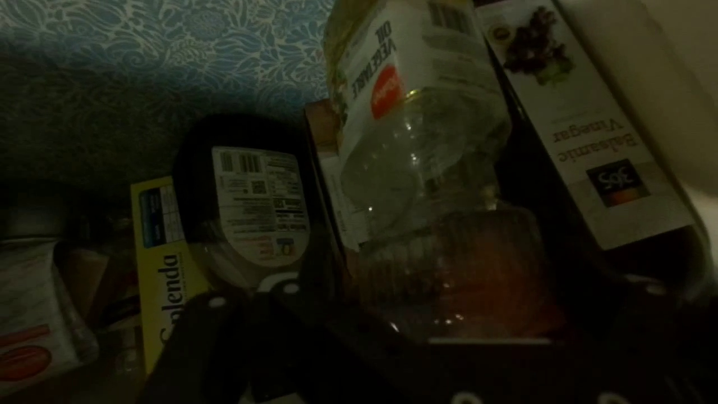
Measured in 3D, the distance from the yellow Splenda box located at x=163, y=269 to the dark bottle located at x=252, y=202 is 9.6 cm.
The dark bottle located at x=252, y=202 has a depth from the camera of 26.5 cm.
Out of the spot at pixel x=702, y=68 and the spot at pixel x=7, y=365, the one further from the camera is the spot at pixel x=7, y=365.
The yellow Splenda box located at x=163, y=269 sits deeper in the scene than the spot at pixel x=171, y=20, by 9.3 cm.
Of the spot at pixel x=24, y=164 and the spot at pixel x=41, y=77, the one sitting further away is the spot at pixel x=24, y=164.
